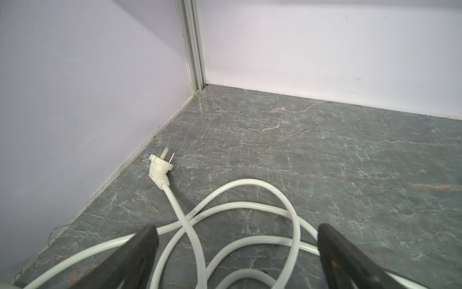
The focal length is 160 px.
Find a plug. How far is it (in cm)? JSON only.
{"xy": [159, 167], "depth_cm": 23.0}
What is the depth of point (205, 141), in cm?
29.8
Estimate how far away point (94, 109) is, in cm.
25.6
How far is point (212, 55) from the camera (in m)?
0.438
